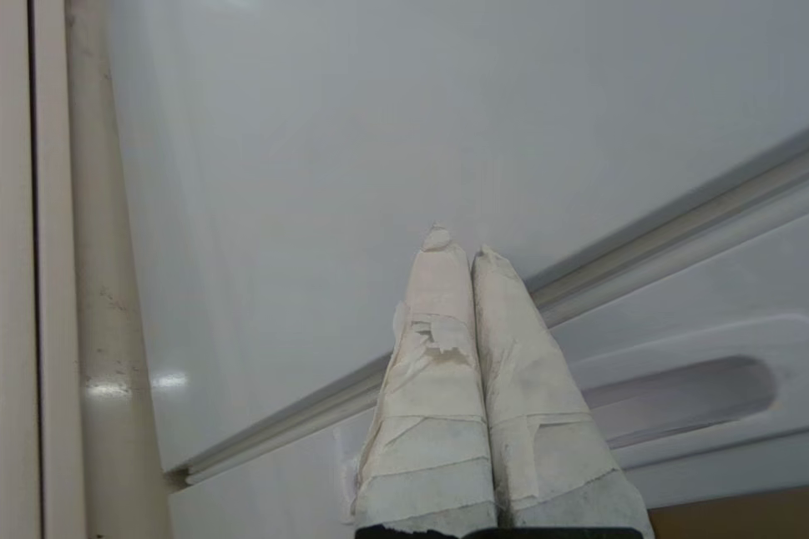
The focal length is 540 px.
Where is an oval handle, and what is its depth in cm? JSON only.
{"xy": [686, 400], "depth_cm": 11.8}
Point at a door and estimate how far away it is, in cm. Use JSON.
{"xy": [805, 275], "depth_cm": 10.6}
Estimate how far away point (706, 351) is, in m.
0.114
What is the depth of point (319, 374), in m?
0.194
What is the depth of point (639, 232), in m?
0.128
